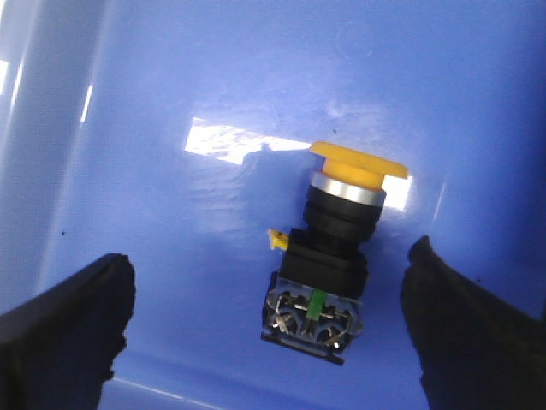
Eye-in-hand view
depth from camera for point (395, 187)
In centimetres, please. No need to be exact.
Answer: 18cm
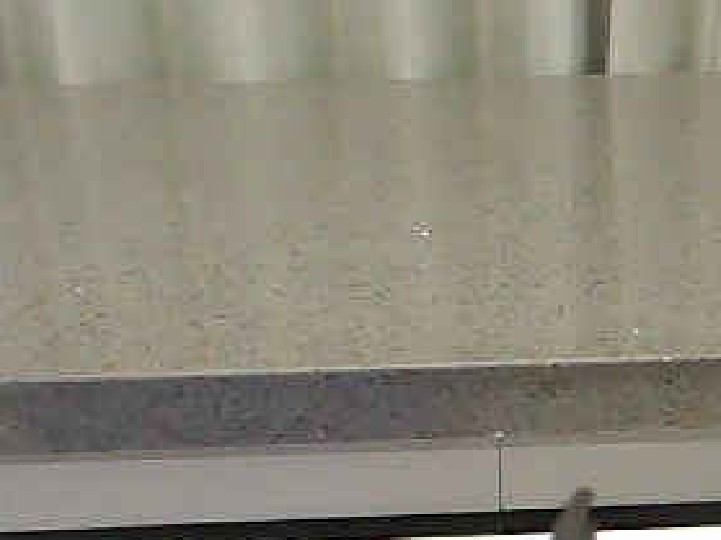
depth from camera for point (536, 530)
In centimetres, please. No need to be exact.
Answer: 63cm
